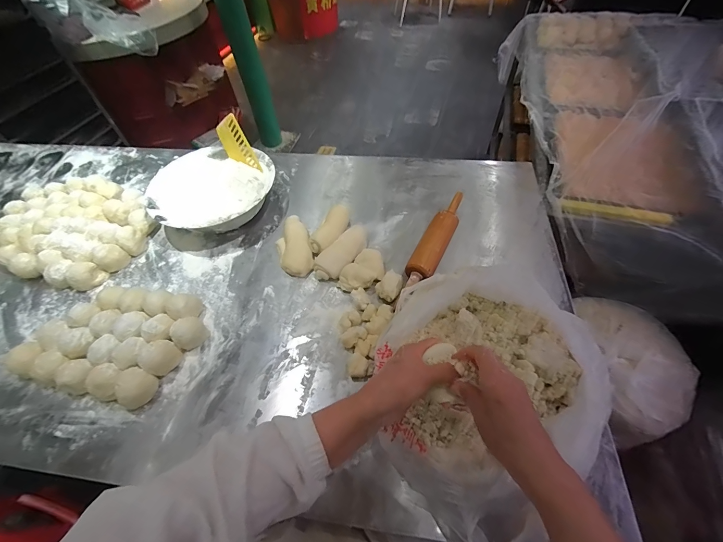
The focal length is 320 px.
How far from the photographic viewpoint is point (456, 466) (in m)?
0.396

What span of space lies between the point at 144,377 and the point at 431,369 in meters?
0.446

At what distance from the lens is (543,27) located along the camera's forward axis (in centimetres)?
134.2

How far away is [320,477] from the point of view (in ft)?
1.073

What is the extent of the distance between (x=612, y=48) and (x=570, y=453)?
157.3cm

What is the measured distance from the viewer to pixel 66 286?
25.80 inches

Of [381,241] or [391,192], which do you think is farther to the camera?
[391,192]

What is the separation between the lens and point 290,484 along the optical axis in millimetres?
306

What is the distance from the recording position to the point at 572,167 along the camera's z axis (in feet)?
2.627

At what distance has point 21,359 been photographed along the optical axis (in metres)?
0.524

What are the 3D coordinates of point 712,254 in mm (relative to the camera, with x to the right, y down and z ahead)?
(688, -33, 620)

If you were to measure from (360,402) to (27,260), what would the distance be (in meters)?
0.769

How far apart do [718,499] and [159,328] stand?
1.138 meters

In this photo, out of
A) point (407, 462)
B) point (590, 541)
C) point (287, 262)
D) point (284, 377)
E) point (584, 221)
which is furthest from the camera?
point (584, 221)

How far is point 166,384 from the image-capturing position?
52.8 centimetres

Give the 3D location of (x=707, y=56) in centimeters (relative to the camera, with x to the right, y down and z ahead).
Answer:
(117.9, -73.2, 107.6)

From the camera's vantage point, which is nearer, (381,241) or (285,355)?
(285,355)

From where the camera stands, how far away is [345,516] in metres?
0.421

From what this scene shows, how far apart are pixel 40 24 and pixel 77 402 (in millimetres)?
1811

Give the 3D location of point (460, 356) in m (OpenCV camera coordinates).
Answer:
(0.124, 0.108, 0.397)

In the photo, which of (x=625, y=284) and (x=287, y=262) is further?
(x=625, y=284)

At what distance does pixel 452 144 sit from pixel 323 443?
7.331 feet

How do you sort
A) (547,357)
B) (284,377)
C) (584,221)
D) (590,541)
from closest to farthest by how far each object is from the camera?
(590,541), (547,357), (284,377), (584,221)
